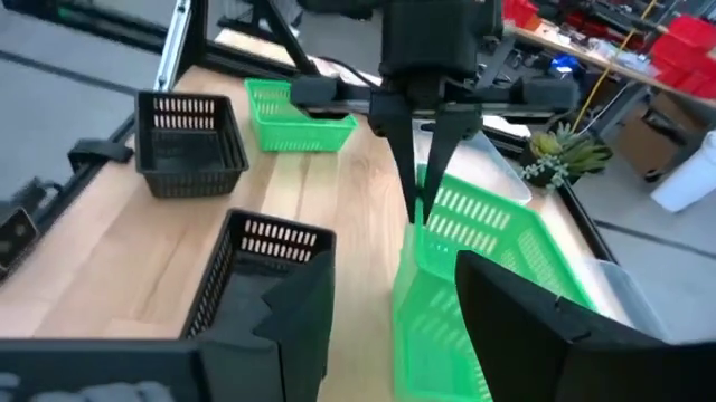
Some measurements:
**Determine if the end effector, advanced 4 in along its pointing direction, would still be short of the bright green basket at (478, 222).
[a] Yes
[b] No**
[a]

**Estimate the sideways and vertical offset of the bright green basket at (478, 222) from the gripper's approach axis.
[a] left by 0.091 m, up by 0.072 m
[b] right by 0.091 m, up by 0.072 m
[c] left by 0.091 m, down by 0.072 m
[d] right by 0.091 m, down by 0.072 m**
[d]

